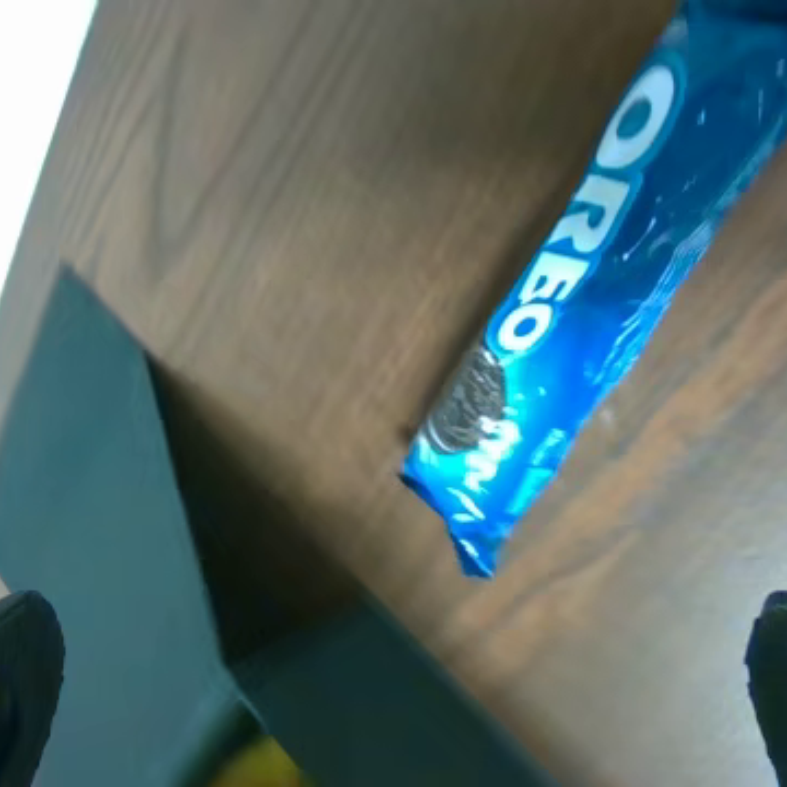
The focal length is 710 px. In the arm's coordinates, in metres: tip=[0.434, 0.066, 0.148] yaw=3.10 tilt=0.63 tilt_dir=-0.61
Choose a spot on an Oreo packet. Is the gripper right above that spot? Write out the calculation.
Oreo packet: at (731, 77)
Going straight down, the gripper lands at: (663, 456)
Error right in the picture ≈ 0.020 m
Error up in the picture ≈ 0.104 m
Picture right, in the arm's axes = (cos(yaw), sin(yaw)) = (cos(3.10), sin(3.10)) = (-0.999, 0.042)
Picture up, in the arm's axes = (-sin(yaw), cos(yaw)) = (-0.042, -0.999)
Move = error right × picture right + error up × picture up = 0.020 × (-0.999, 0.042) + 0.104 × (-0.042, -0.999) = (-0.024, -0.103) m
Target = tip + move = (0.434, 0.066) + (-0.024, -0.103) = (0.410, -0.037) m
Distance to move = √((-0.024)² + (-0.103)²) = 0.106 m
Lined up (within 0.02 m)? 0.106 ≥ 0.02, so no
